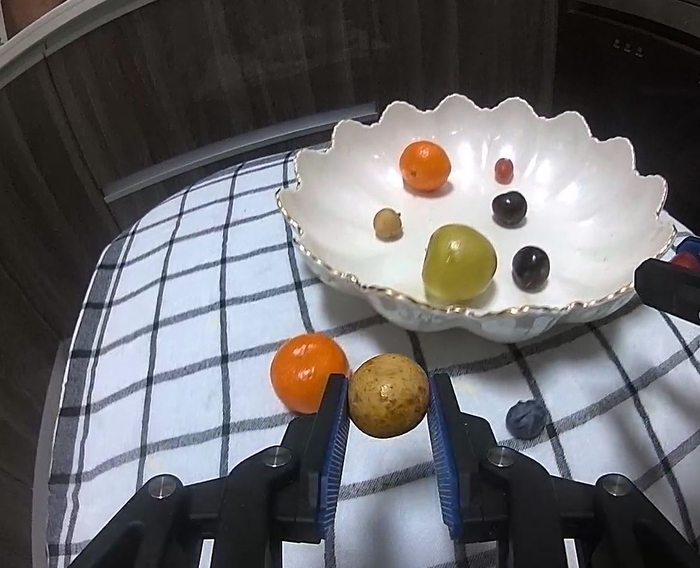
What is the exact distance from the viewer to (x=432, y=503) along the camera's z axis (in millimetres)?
164

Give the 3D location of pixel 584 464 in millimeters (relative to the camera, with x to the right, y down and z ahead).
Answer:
(119, 95, 156)

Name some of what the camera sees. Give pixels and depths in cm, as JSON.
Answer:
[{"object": "scalloped bowl", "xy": [611, 188], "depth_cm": 25.7}, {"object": "loose orange", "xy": [309, 372], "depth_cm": 19.6}, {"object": "blueberry", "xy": [525, 417], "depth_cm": 17.4}, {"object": "speckled brown fruit", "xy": [388, 395], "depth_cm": 10.7}, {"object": "checked cloth", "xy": [192, 300], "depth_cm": 29.4}]

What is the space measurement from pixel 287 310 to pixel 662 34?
66.9 cm

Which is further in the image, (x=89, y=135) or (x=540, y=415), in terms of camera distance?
(x=89, y=135)

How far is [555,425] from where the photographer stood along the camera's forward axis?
17.7 centimetres

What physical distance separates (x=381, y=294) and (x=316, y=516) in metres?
0.12

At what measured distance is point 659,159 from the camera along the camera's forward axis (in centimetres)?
47.8

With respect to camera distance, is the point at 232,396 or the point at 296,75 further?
the point at 296,75

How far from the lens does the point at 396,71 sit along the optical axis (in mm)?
657

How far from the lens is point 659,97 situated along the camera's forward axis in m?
0.42

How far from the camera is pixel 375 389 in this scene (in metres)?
0.11

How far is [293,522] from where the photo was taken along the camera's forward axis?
0.201 feet

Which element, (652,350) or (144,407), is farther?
(144,407)

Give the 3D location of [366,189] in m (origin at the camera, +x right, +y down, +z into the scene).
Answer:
(0.014, -0.085, 0.339)

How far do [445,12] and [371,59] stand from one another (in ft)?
0.57

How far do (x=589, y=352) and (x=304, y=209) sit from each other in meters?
0.22

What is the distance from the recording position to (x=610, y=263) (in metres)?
0.23
